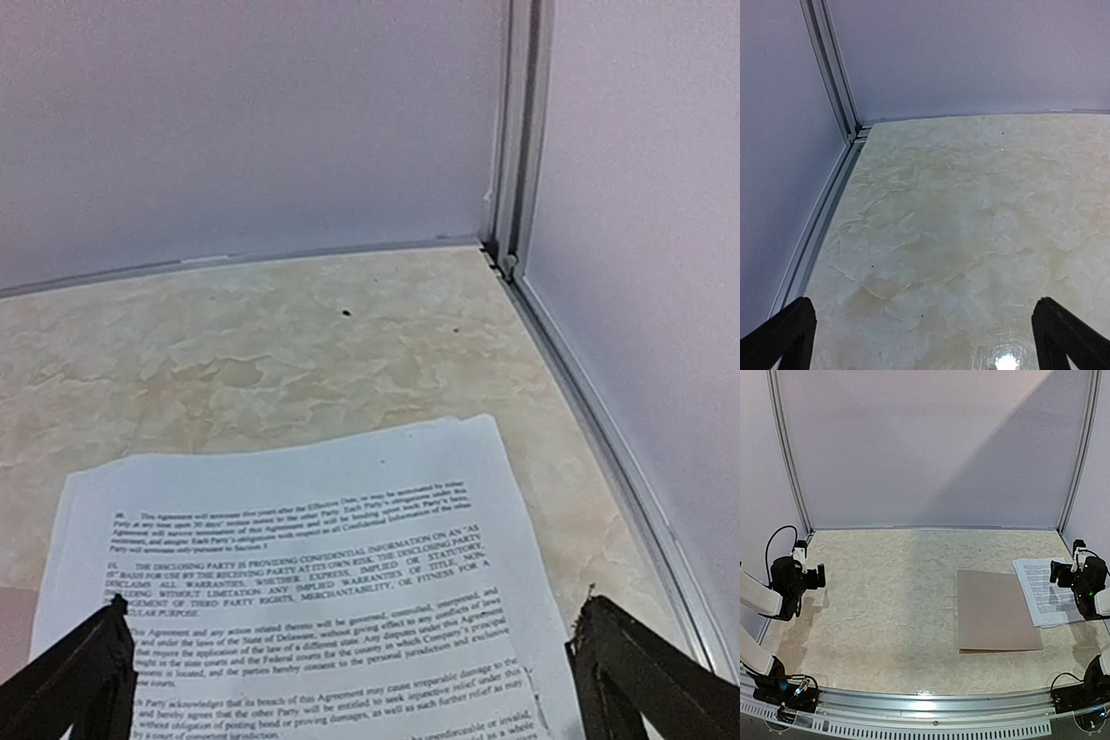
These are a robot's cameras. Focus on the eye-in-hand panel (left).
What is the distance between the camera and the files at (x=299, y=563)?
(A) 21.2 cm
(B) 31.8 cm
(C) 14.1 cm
A
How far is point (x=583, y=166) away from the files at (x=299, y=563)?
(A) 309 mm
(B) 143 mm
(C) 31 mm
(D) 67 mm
A
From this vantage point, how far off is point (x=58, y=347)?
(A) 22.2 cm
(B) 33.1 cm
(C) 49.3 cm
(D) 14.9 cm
B
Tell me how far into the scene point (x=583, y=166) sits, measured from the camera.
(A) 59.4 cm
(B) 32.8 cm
B
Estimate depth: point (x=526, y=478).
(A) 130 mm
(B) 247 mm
B
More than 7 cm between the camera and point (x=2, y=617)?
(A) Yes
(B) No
A
